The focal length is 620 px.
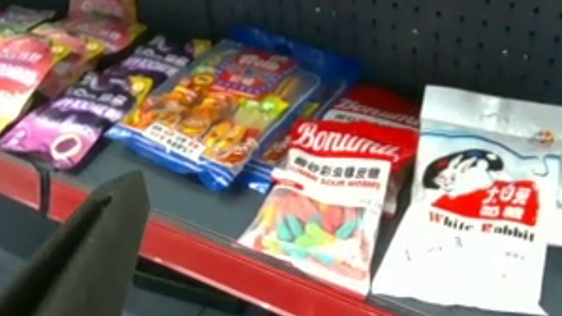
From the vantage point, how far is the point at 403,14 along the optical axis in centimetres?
67.8

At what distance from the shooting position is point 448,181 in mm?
541

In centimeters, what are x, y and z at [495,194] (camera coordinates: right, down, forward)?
(18.8, 3.2, 52.4)

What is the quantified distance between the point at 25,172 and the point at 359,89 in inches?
14.91

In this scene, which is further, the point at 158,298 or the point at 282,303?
the point at 158,298

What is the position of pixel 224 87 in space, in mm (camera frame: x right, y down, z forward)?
(-59, -76, 699)

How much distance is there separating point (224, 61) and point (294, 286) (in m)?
0.32

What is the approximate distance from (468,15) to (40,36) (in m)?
0.53

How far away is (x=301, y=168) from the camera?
587 millimetres

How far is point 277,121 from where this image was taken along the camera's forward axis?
0.66 meters

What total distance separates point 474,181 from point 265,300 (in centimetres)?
21.4

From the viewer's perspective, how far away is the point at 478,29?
2.105ft

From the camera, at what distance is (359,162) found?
56.6 centimetres

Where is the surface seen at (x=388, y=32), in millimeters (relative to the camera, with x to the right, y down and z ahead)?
(123, -139, 702)

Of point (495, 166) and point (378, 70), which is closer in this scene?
point (495, 166)

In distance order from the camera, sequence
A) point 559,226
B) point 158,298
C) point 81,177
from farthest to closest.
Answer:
point 158,298, point 81,177, point 559,226

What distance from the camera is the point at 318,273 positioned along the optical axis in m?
0.52

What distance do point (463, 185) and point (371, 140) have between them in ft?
0.33

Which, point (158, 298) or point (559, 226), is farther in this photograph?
point (158, 298)

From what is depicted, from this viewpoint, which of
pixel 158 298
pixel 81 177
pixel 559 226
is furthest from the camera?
pixel 158 298

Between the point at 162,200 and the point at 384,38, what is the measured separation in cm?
30.7

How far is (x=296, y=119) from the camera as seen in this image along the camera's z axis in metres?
0.67

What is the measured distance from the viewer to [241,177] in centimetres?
62.4
